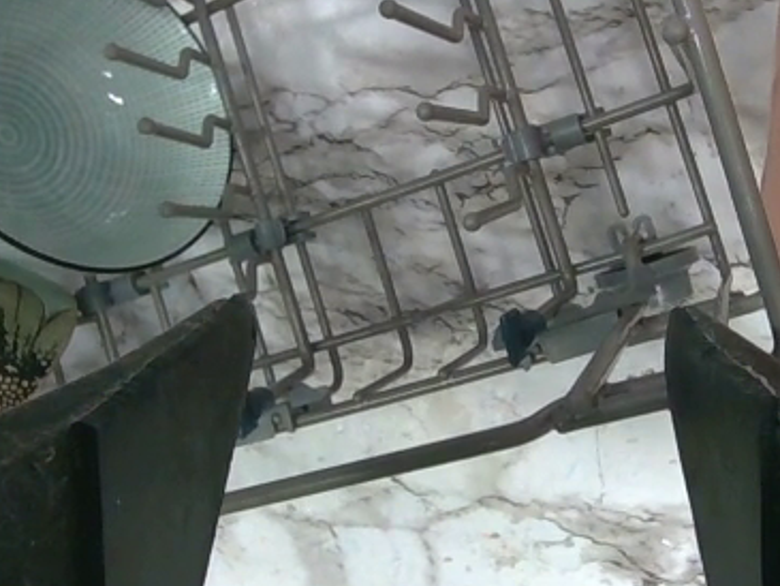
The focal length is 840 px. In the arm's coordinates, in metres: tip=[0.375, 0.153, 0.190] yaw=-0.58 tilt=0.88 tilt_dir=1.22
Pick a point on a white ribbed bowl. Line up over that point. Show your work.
White ribbed bowl: at (7, 110)
Spot straight below the gripper: (585, 266)
Error right in the picture ≈ -0.167 m
Error up in the picture ≈ 0.053 m
Picture right, in the arm's axes = (cos(yaw), sin(yaw)) = (cos(-0.58), sin(-0.58)) = (0.836, -0.548)
Picture up, in the arm's axes = (-sin(yaw), cos(yaw)) = (0.548, 0.836)
Move = error right × picture right + error up × picture up = -0.167 × (0.836, -0.548) + 0.053 × (0.548, 0.836) = (-0.111, 0.136) m
Target = tip + move = (0.375, 0.153) + (-0.111, 0.136) = (0.264, 0.289) m
Length of the move = √((-0.111)² + 0.136²) = 0.176 m
Lined up before the move (within 0.02 m)? 0.176 ≥ 0.02, so no
